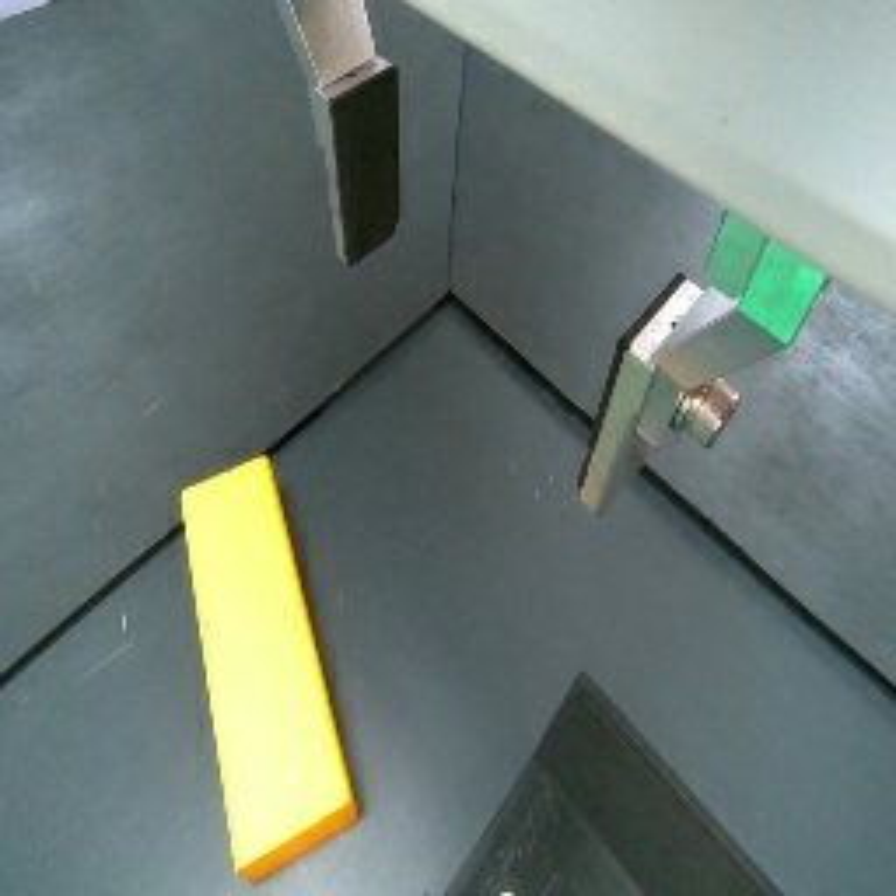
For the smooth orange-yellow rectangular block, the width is 4.9 centimetres.
